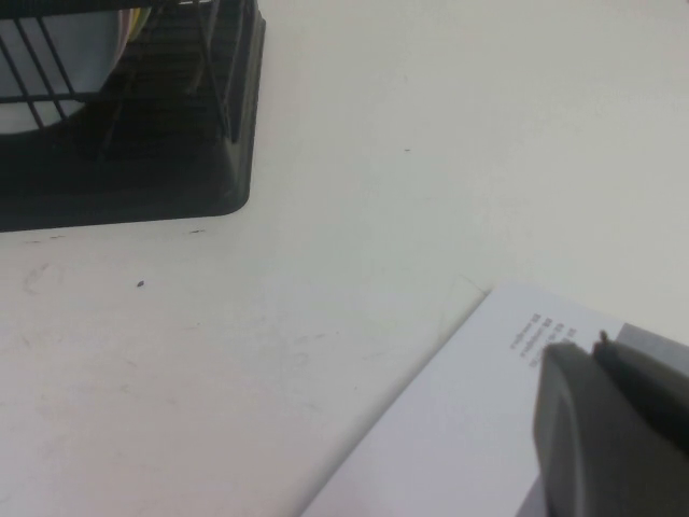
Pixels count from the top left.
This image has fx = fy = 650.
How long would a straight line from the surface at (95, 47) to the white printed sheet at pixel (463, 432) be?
29.8 cm.
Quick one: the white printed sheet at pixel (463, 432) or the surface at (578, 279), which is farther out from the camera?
The surface at (578, 279).
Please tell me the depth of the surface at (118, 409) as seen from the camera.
26.7 cm.
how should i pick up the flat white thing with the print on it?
gently, by an edge, without creasing it
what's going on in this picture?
a black rack holding some dishes sits on a worn white surface, with a white printed sheet or booklet at the lower right and part of a dark gripper in front of it.
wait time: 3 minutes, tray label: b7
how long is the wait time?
3 minutes
